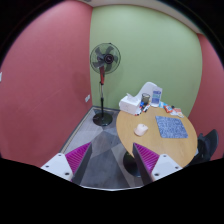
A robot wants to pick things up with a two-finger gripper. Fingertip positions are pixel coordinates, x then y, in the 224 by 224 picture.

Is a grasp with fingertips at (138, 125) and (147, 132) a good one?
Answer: Yes

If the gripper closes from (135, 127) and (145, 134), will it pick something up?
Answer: Yes

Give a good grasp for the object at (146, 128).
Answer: [[135, 127], [145, 134]]

